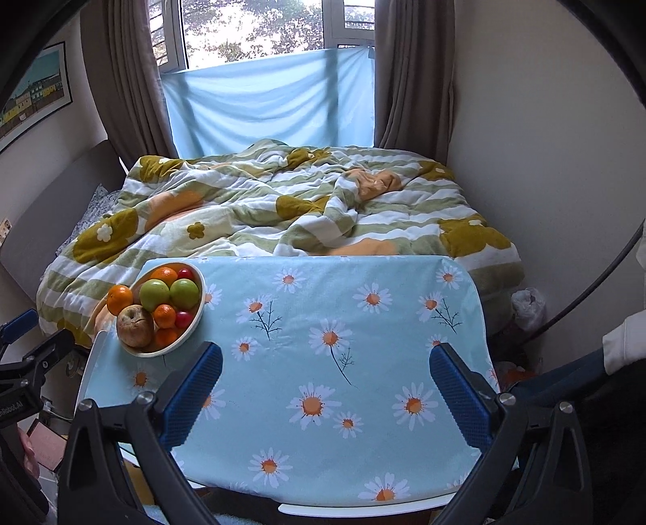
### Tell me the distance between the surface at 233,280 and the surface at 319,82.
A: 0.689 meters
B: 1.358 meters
B

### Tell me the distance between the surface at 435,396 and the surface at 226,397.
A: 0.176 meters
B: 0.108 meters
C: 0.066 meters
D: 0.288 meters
D

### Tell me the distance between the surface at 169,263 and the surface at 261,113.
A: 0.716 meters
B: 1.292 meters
B

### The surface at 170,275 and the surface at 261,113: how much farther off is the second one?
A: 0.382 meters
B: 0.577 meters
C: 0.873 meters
C

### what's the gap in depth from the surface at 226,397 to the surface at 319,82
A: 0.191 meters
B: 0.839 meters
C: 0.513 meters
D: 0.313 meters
B

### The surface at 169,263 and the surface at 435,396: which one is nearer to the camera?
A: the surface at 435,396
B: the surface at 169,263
A

